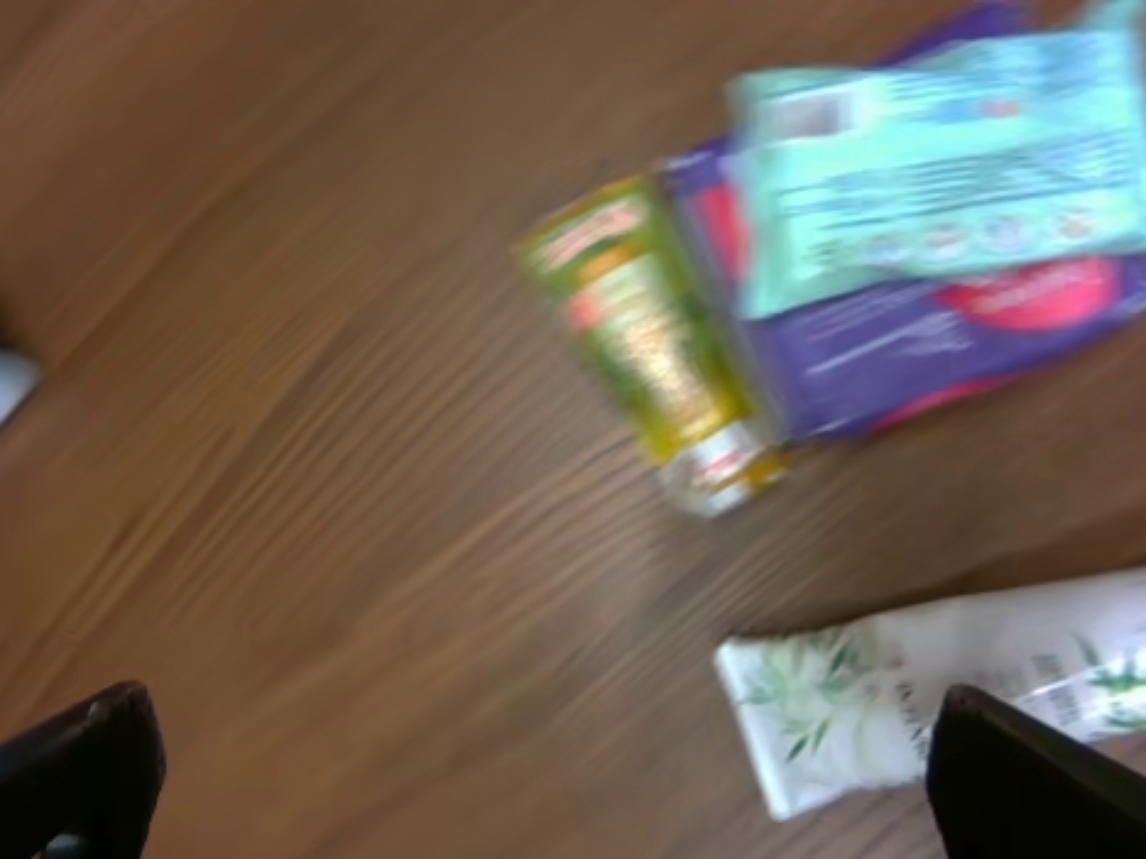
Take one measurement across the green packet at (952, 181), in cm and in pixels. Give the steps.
Physical size ≈ 7.2 cm
Opposite edges: (932, 57), (967, 272)
Size in the image = √((967 - 932)² + (272 - 57)²) = 218 px
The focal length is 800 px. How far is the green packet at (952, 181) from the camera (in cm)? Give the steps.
Distance from the camera = focal length · physical size / size in the image = 800 · 7.2 / 218 = 26.4 cm
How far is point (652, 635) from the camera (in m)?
0.351
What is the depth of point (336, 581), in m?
0.389
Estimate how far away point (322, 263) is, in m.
0.395
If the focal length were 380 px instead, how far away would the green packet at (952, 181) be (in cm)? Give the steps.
Distance from the camera = focal length · physical size / size in the image = 380 · 7.2 / 218 = 12.6 cm
